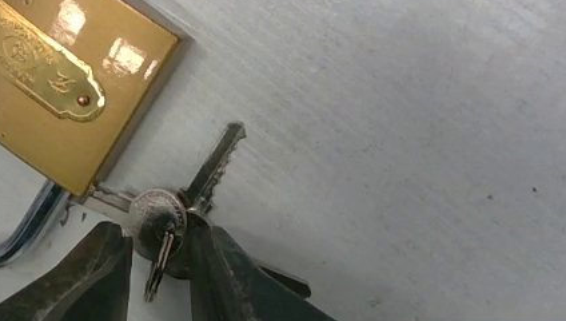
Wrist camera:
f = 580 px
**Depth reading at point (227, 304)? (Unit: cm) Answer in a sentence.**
I'd say 9.0cm.

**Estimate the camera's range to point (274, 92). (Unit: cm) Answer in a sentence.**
Point (274, 92) sits about 14.5cm away.

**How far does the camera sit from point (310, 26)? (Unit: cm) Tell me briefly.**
Approximately 14.0cm.

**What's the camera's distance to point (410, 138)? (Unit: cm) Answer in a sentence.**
Point (410, 138) sits about 14.2cm away.

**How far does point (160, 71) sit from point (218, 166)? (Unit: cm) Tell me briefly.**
~3.0cm

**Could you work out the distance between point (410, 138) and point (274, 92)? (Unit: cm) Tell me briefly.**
About 3.3cm.

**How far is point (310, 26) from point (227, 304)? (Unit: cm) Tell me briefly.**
Best guess: 7.5cm.

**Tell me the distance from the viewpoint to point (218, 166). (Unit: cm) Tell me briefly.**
Approximately 15.1cm.

